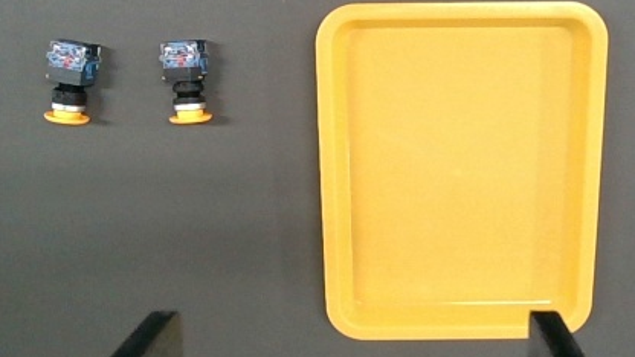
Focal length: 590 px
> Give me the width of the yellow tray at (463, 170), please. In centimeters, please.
Just about 26.6 cm.
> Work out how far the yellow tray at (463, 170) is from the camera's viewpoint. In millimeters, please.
It's roughly 588 mm from the lens.
